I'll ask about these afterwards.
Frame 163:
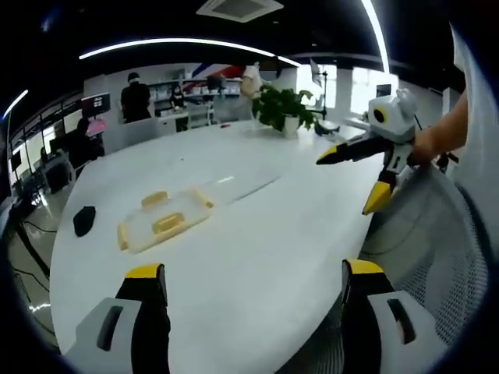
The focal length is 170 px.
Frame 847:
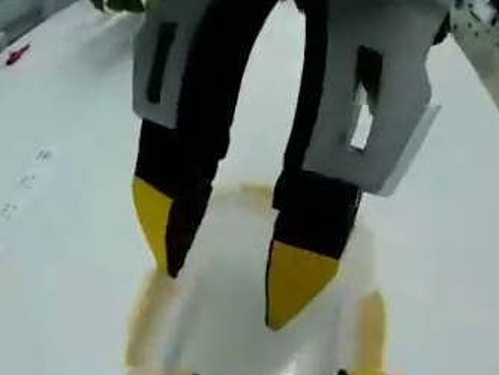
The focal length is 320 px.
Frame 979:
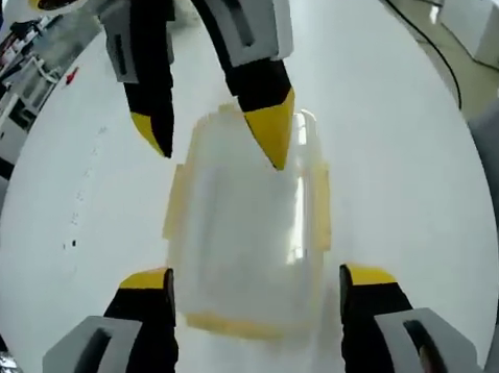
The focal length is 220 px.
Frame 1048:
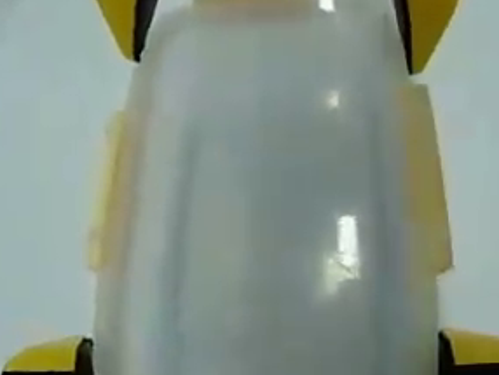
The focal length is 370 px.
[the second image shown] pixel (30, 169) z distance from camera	32.6 cm
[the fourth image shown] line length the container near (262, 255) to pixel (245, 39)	13.6 cm
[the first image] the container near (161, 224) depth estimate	23.3 cm
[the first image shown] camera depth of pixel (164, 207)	31.9 cm
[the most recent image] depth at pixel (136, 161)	21.4 cm
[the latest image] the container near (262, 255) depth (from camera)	17.7 cm
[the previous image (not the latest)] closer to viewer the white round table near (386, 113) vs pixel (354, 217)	pixel (354, 217)
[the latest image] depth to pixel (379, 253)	16.7 cm
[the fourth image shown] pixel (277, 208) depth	18.3 cm
